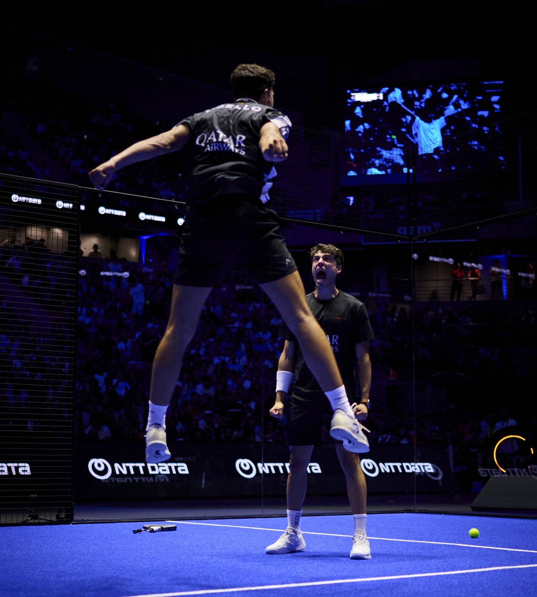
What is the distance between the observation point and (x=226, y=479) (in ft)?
28.2

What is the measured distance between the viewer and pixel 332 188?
812cm

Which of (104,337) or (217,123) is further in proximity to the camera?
(104,337)

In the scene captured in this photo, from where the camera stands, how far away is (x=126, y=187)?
15773 mm

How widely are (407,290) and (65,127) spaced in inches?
404

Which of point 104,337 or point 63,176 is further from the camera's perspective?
point 63,176

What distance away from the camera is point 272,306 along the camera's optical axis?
11.9m

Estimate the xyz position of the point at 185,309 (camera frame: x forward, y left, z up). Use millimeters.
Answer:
(3209, 368, -48)

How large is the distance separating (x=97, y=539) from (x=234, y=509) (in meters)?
3.02

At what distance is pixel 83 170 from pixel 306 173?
356 inches

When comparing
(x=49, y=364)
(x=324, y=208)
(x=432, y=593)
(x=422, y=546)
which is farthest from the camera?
(x=49, y=364)

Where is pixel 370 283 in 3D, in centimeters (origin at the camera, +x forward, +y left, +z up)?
(1237, -175, 26)

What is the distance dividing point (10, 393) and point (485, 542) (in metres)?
8.04

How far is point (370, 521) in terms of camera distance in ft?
21.5

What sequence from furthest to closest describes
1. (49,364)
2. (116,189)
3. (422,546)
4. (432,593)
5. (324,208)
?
(116,189)
(49,364)
(324,208)
(422,546)
(432,593)

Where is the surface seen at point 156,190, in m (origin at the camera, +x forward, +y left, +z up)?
(16.48, 2.58, 2.48)

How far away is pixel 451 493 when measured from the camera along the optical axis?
9.45 m

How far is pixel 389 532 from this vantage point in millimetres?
5512

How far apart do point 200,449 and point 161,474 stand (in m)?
0.58

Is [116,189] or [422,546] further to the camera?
[116,189]

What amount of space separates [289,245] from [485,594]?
11537mm

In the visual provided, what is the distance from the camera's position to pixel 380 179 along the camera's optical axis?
8453 mm

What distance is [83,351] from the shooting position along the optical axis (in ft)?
40.8
